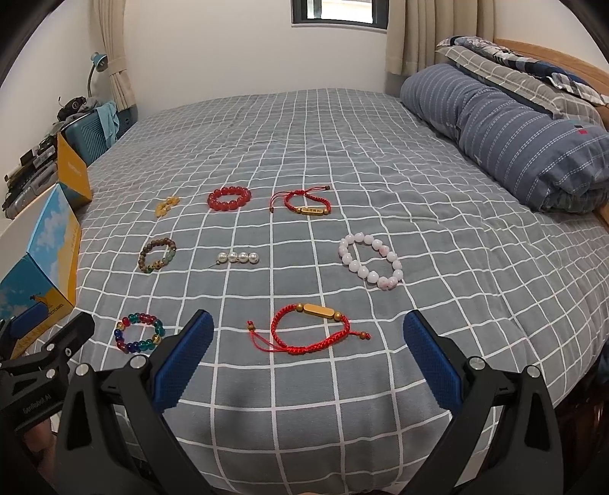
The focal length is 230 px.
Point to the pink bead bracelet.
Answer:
[370,261]

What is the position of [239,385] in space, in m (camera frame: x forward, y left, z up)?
(0.157, 0.056, -0.108)

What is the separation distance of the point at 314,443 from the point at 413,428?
0.08 meters

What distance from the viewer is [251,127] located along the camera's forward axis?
70.8 centimetres

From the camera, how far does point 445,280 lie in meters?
0.23

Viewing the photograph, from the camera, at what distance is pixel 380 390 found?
15.5cm

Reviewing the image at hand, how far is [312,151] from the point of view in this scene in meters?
0.53

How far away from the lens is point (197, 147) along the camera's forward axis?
607 mm

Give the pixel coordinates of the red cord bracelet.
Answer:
[310,329]

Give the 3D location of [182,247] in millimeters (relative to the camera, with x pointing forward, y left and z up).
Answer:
(272, 167, 1)

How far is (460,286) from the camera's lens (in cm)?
22.4

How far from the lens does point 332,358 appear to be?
0.17m

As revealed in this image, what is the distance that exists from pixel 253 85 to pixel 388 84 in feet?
2.30

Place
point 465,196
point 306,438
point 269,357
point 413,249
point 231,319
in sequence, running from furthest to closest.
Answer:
point 465,196 → point 413,249 → point 231,319 → point 269,357 → point 306,438

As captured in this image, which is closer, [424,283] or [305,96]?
[424,283]

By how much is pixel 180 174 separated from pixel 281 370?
0.47 meters

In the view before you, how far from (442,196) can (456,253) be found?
137 millimetres

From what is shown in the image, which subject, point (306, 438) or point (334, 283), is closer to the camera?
point (306, 438)

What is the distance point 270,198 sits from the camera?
347 mm
